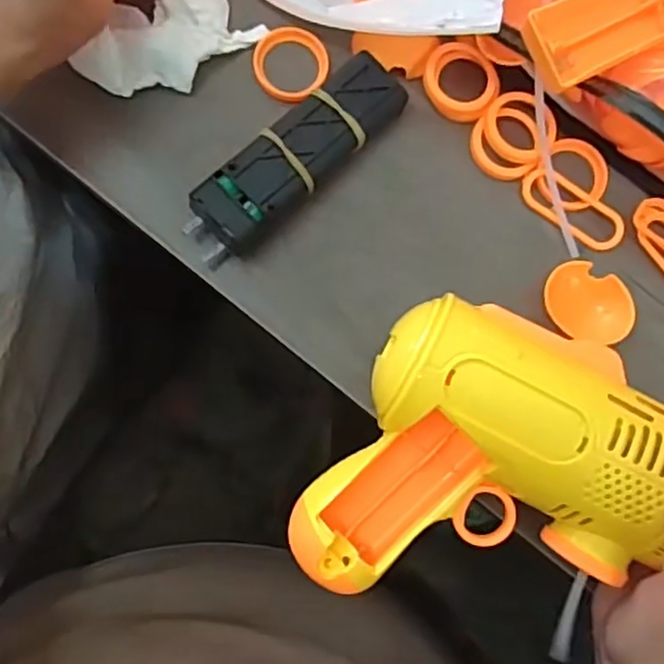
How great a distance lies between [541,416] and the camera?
0.239 m

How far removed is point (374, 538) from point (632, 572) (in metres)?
0.101

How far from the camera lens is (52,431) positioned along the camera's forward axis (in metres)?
0.481

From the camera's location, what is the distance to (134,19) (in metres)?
0.324

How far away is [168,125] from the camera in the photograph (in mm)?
325

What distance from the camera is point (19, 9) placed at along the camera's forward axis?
251mm

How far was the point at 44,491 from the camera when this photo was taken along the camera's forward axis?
0.464m

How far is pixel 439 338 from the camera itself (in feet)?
0.788

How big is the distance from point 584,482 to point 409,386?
0.231 feet

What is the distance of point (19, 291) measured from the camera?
37.9 centimetres

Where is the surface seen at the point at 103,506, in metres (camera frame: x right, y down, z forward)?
(-0.138, 0.106, 0.417)

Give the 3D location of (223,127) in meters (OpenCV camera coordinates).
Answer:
(-0.050, -0.096, 0.326)

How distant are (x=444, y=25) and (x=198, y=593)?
295mm

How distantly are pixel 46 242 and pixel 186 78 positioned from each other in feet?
0.520

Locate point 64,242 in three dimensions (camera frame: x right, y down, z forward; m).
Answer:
(-0.174, -0.058, 0.454)

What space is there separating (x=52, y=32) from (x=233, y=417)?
0.920 feet

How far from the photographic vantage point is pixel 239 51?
0.331 meters
